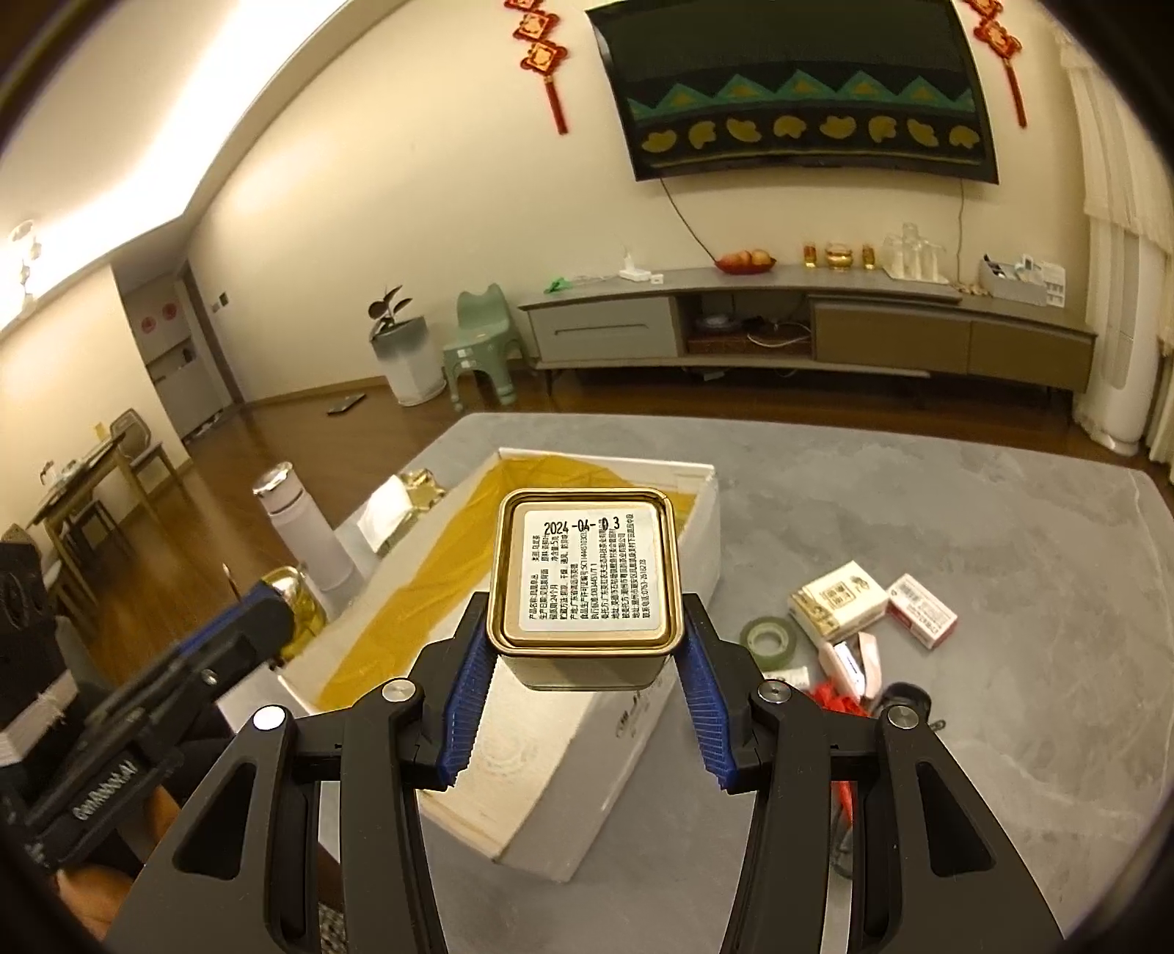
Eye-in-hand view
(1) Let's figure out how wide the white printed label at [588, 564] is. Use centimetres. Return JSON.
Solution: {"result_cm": 3.4}
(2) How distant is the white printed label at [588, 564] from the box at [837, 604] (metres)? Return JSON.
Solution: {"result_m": 0.298}
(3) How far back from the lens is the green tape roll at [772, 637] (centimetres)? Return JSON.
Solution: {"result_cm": 33.5}
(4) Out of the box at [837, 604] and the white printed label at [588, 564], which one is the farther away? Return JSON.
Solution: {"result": "box"}
